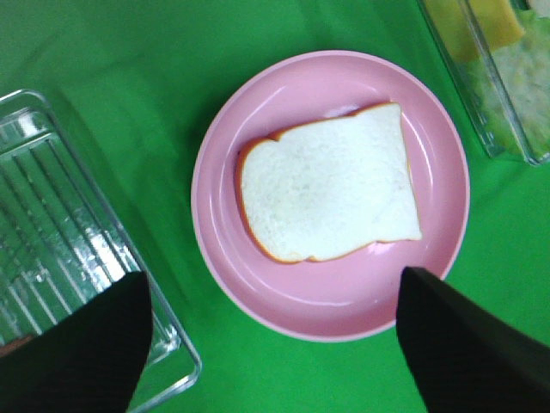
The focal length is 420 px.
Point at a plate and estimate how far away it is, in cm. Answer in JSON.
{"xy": [337, 300], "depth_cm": 32.5}
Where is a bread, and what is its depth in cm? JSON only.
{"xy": [323, 185], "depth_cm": 29.9}
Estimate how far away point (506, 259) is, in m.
0.38
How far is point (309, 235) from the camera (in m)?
0.30
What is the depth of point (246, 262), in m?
0.31
